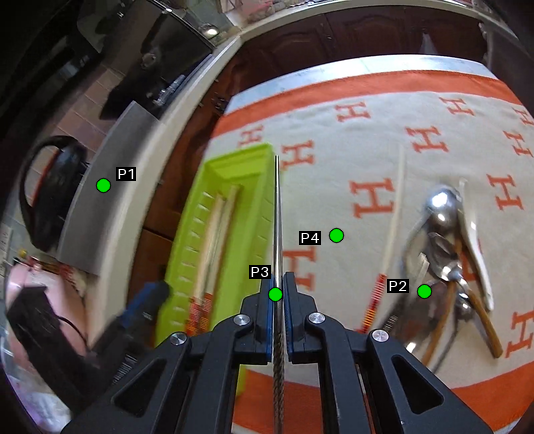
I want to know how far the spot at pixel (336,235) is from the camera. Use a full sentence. Along the camera's viewing axis, the spot at pixel (336,235) is 20 cm out.
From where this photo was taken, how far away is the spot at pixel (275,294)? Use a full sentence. The spot at pixel (275,294) sits 11 cm from the camera.
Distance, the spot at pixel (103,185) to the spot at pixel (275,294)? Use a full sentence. The estimated distance from the spot at pixel (275,294) to the spot at pixel (103,185) is 36 cm.
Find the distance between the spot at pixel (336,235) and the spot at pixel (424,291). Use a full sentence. The straight-line distance between the spot at pixel (336,235) and the spot at pixel (424,291) is 10 cm.
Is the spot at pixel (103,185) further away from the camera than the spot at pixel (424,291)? Yes.
